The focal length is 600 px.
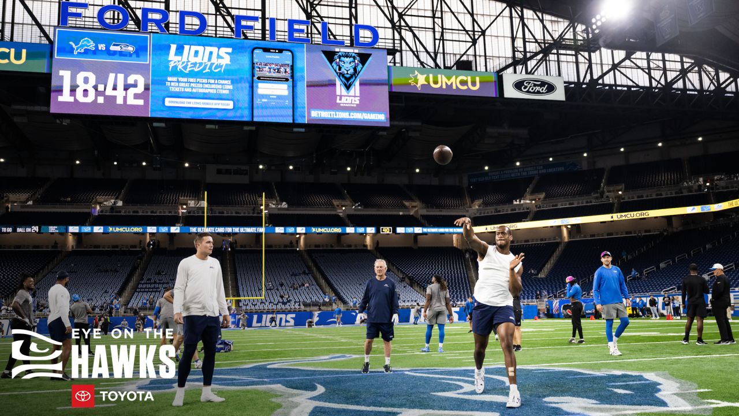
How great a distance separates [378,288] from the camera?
1015 cm

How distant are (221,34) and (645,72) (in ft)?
96.8

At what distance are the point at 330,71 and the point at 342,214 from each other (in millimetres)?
23562

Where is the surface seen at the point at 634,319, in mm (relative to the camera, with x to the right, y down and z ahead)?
(11917, 5018, 26906)

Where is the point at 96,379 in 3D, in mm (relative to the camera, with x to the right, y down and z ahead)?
(-4312, 2706, 9469)

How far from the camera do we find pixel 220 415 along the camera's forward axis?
19.8 ft

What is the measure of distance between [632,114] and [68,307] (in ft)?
130

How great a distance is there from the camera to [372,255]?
52656 millimetres

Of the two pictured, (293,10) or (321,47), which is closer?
(321,47)

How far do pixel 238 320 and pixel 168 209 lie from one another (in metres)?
18.9

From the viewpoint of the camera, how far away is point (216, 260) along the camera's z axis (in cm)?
736

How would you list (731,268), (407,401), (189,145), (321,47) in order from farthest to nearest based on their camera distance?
(189,145)
(731,268)
(321,47)
(407,401)

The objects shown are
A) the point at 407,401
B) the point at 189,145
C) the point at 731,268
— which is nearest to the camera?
the point at 407,401

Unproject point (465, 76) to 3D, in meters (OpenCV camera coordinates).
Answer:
(5.50, -7.57, 34.50)

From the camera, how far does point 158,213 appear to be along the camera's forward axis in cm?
4834

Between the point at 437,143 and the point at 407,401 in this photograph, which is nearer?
the point at 407,401

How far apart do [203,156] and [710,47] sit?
39.2m

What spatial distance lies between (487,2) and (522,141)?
41.3ft

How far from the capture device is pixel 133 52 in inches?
1115

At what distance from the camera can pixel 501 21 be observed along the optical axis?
44.1 m

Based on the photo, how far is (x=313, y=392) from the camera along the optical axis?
7.56 meters

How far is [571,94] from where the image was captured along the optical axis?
38.1m

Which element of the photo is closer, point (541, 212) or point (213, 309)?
point (213, 309)
